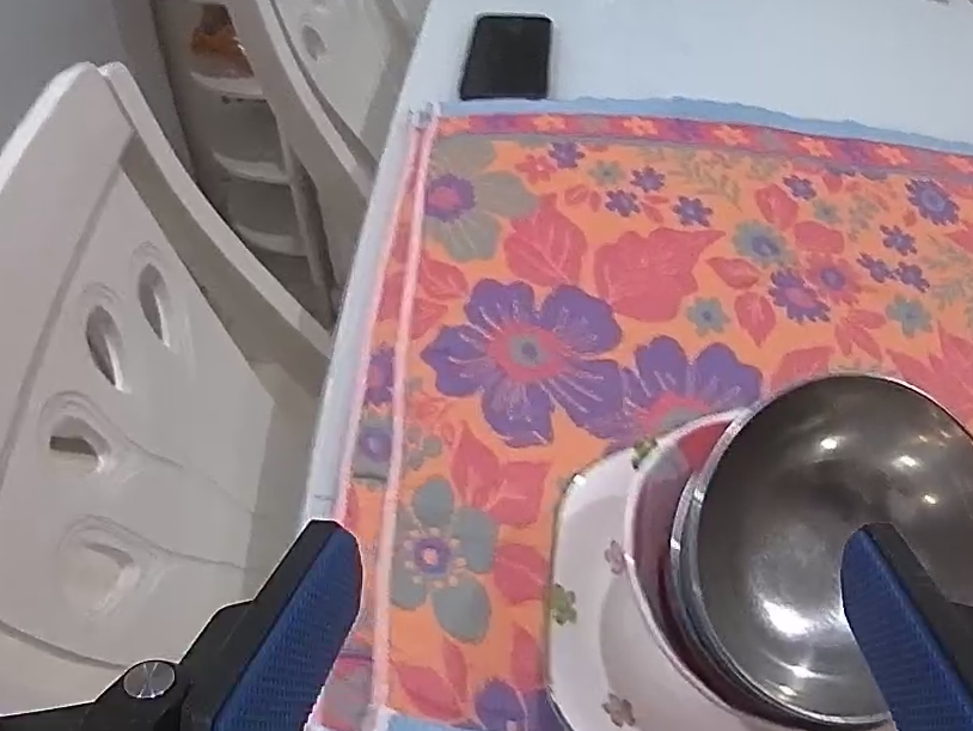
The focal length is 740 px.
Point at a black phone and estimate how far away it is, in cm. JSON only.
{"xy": [506, 62], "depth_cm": 63.4}
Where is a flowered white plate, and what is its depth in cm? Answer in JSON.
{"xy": [625, 694], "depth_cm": 27.3}
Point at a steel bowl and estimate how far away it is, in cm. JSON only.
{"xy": [844, 451], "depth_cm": 24.3}
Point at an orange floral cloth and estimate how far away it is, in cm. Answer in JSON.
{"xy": [592, 284], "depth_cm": 46.1}
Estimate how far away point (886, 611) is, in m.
0.10
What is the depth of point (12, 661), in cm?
21.0
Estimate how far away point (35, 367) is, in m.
0.27
